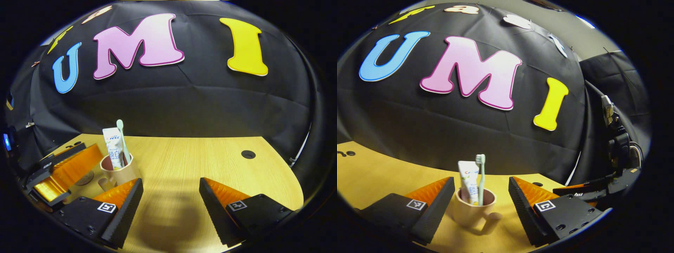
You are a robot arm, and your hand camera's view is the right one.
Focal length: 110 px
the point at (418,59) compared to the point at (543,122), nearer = the point at (418,59)
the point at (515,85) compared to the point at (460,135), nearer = the point at (460,135)
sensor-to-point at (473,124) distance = 41 centimetres
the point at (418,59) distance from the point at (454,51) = 14 centimetres
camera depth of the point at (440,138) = 35 centimetres
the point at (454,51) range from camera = 31 centimetres
